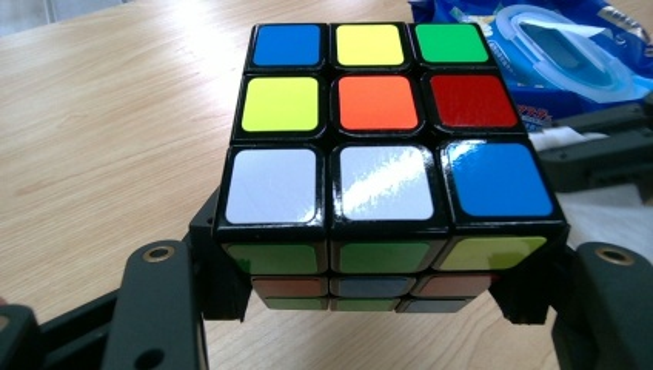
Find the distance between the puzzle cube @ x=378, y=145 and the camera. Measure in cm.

6.9 cm

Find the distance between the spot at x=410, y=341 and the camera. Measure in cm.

14.8 cm

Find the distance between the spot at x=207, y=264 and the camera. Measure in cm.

7.7 cm

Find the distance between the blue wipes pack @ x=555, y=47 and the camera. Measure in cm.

22.7 cm

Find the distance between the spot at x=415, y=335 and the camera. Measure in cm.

15.0 cm

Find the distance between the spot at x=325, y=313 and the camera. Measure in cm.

15.8 cm

